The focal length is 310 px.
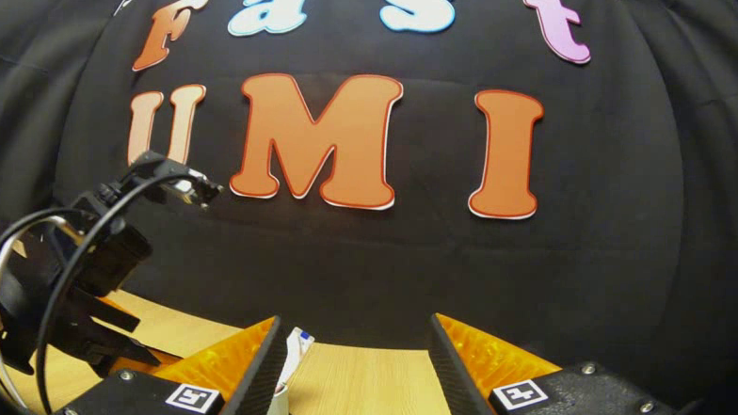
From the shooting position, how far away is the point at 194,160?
0.616m

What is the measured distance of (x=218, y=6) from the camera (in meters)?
0.622

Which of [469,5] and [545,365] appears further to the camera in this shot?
[469,5]

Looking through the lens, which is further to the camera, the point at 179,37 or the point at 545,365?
the point at 179,37

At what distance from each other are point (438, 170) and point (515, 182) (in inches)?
6.56

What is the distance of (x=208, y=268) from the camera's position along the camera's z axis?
63.4 cm

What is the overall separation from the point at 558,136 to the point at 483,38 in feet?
1.010

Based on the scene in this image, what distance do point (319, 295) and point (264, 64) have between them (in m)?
0.612

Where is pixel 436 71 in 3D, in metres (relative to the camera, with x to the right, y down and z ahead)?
(0.148, -0.325, 0.570)

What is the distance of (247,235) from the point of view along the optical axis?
61.7 cm

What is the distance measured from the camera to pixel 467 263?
58.5 centimetres

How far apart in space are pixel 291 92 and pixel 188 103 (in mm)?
288

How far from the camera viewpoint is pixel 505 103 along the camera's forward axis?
21.90 inches

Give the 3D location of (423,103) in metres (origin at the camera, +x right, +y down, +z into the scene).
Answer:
(0.113, -0.237, 0.573)

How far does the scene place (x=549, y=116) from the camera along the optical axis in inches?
21.53

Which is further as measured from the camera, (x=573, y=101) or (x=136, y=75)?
(x=136, y=75)

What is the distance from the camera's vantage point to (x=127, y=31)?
630 mm
